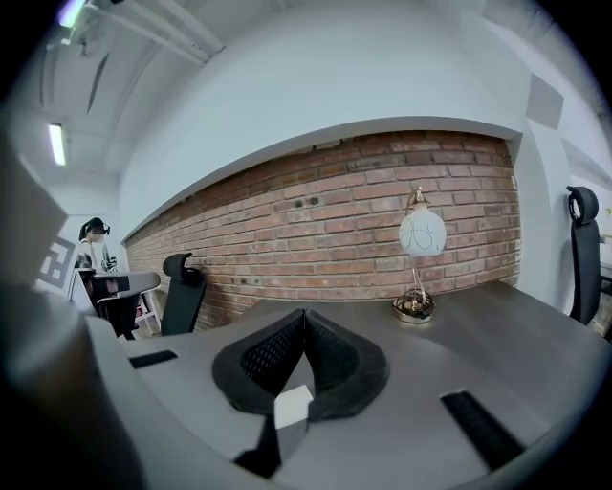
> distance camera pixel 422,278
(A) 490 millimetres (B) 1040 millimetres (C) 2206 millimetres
(A)
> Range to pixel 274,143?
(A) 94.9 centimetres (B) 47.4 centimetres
(B)
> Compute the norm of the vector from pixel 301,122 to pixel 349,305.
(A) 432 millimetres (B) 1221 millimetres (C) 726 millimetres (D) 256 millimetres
(C)
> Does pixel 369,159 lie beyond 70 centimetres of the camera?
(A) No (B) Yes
(A)
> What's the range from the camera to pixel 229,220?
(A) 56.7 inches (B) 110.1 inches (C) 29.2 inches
(C)
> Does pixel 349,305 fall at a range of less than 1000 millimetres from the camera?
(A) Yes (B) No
(A)
